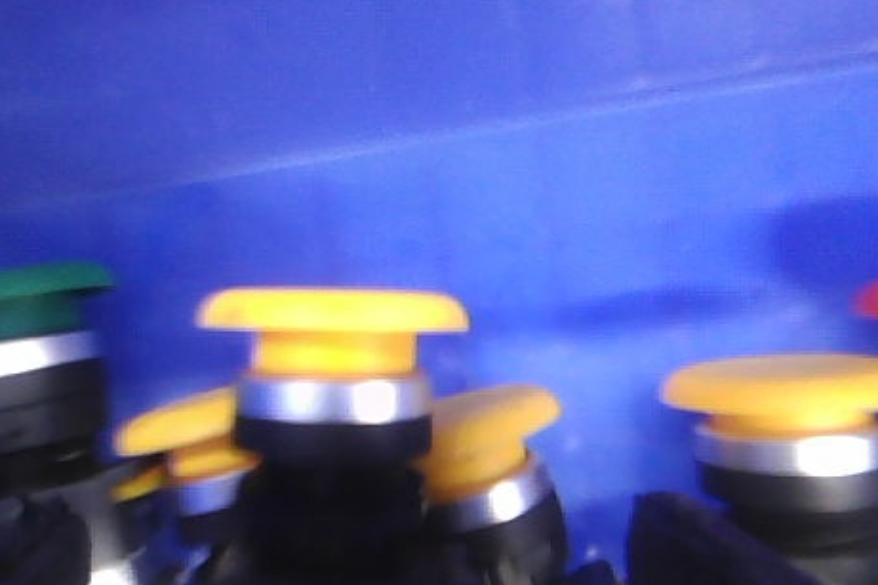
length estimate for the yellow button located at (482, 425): 2.2cm.
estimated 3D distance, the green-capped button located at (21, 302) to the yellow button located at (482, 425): 7.7cm.
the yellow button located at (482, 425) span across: 1.5cm.
